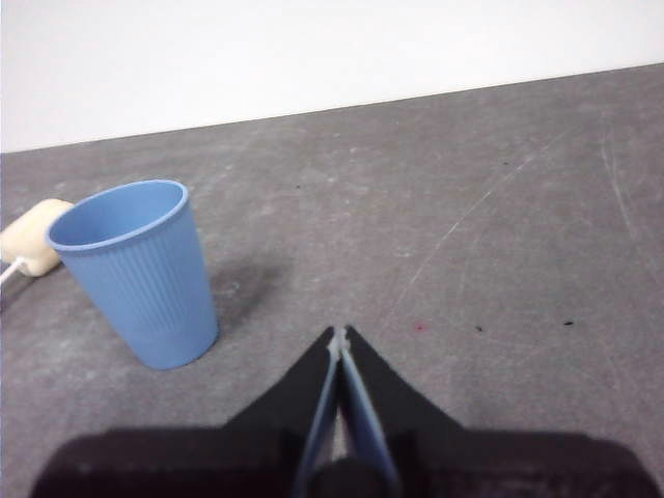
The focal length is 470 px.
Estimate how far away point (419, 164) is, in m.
0.510
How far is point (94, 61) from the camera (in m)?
0.738
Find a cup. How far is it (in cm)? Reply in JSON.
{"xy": [128, 243], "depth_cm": 24.9}
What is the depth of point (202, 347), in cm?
31.5
